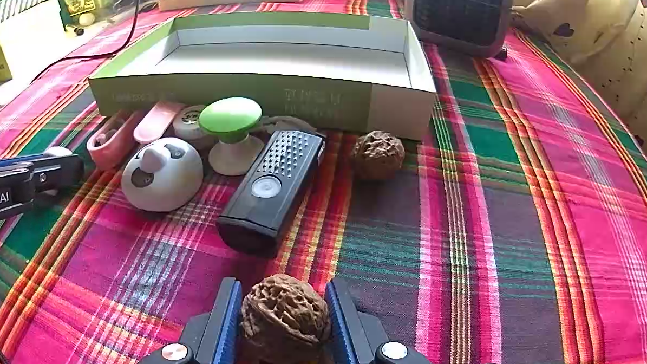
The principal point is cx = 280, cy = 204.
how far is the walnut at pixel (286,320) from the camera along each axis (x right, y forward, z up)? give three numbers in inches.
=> (0.1, 3.8, -1.4)
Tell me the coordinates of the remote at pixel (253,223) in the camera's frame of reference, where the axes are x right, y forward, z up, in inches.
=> (-0.4, 5.0, -0.3)
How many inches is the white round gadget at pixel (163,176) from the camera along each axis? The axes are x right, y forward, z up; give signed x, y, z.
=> (-2.3, 6.2, 0.5)
